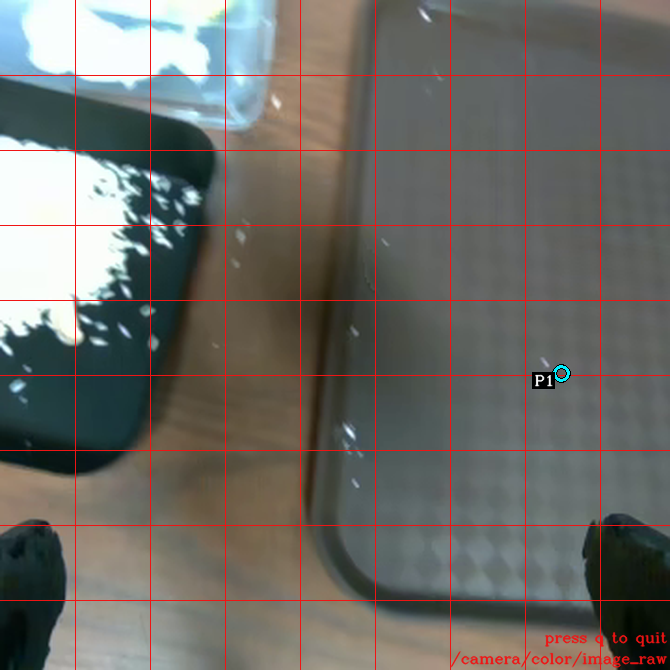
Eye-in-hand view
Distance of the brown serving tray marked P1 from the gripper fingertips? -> 27.9 cm
